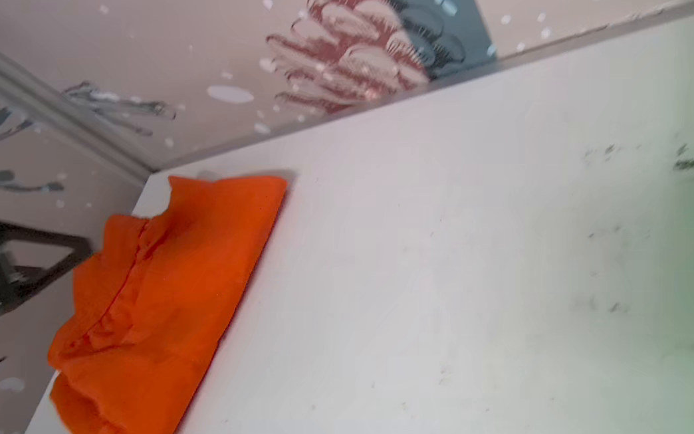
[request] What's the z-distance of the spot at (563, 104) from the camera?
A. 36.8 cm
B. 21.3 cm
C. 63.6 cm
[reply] A
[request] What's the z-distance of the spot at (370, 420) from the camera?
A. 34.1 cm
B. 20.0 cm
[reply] A
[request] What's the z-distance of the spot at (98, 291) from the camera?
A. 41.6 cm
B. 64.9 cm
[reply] B
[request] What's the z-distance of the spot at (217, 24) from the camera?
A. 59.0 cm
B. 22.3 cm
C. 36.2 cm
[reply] A
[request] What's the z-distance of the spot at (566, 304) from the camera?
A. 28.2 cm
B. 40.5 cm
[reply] A
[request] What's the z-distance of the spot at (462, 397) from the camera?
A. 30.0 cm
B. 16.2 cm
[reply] A
